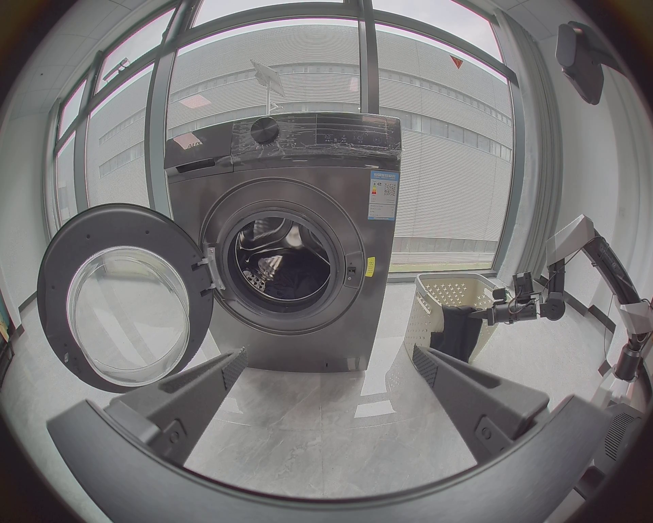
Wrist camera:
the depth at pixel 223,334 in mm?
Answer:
549
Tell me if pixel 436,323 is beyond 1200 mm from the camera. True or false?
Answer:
False
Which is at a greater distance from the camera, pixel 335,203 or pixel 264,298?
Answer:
pixel 264,298
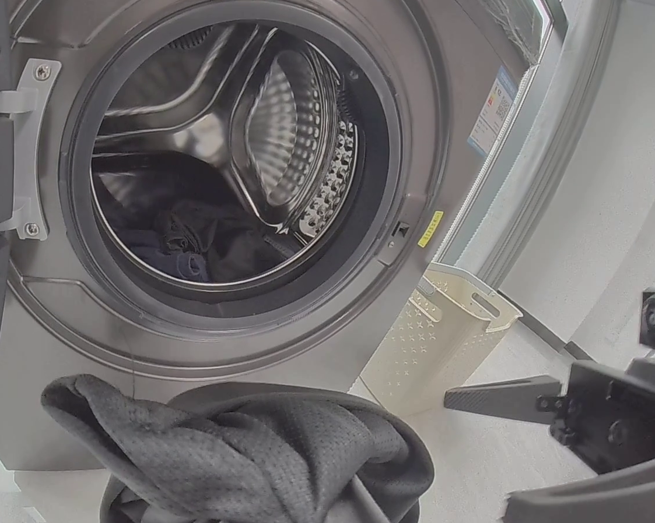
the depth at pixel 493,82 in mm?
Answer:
323
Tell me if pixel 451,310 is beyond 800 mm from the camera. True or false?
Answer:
False
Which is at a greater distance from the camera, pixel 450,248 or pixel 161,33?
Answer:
pixel 450,248
